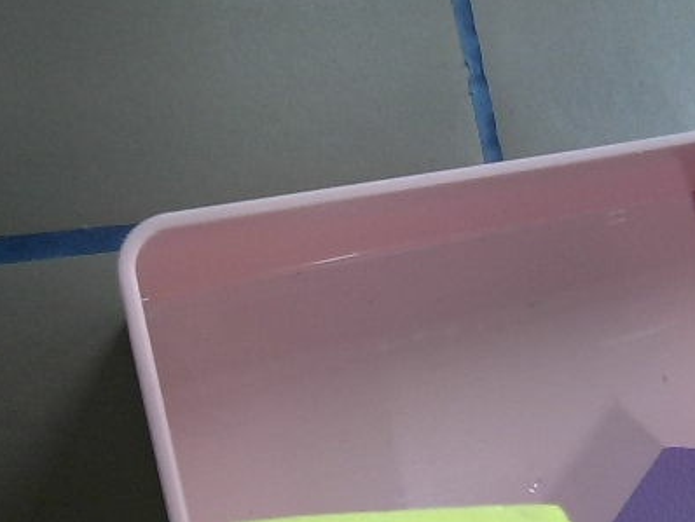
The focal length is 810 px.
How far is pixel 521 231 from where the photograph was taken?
37.1 cm

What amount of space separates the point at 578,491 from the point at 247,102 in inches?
8.76

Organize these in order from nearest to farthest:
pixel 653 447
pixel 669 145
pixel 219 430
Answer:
pixel 669 145, pixel 219 430, pixel 653 447

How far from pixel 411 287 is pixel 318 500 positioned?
97 millimetres

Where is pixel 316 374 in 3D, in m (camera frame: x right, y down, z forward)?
(-0.012, 0.046, 0.326)

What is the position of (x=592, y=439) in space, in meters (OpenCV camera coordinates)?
(0.111, 0.081, 0.364)

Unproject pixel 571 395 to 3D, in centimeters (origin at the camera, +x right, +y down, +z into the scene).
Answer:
(10.2, 6.1, 36.4)

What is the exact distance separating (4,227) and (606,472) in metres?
0.273

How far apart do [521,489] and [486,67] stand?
0.193 metres

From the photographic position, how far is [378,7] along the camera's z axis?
370mm

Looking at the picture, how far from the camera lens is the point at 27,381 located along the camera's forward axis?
289 mm

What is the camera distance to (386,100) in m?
0.363

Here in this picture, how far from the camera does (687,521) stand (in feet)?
1.067

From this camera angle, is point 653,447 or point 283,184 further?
point 653,447

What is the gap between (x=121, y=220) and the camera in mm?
313

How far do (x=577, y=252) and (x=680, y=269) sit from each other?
0.195 feet

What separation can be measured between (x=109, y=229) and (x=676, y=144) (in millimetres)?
208

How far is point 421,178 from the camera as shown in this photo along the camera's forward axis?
0.802 ft

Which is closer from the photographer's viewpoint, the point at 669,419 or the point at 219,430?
the point at 219,430

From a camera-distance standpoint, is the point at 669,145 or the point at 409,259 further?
the point at 409,259

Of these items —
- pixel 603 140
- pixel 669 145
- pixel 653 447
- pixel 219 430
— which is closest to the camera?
pixel 669 145

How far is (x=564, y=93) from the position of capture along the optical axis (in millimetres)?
396

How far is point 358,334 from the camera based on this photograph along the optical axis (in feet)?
1.101
